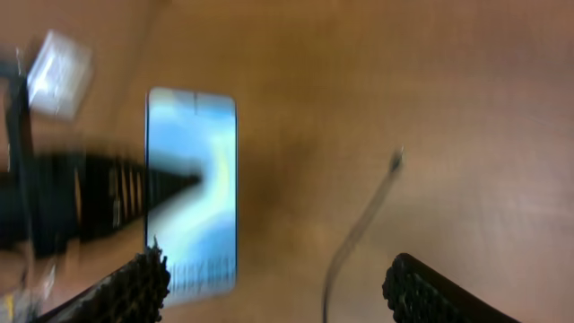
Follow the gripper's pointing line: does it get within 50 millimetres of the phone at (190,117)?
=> No.
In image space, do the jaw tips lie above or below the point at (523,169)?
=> In the 2D image, the jaw tips are below the point at (523,169).
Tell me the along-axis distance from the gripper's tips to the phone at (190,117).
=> It's 6.0 inches.
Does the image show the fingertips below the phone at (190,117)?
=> Yes.
